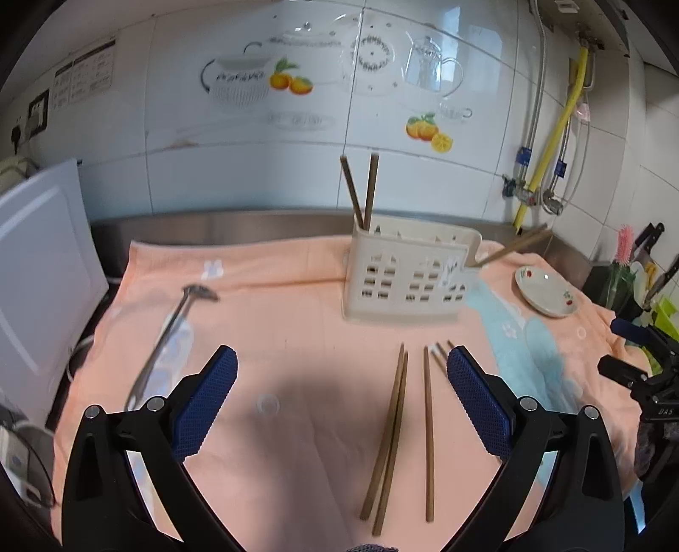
**If I'm looking through this camera, how far away is the spot at pixel 270,173 (cm)? Answer in JSON.**
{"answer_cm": 38.1}

**If I'm looking through this camera, how far away is the spot at pixel 522,300 (cm)? Answer in JSON.**
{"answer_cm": 47.7}

**If I'm looking through this camera, how far away is the spot at pixel 327,136 (cm)? Answer in JSON.**
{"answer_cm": 36.7}

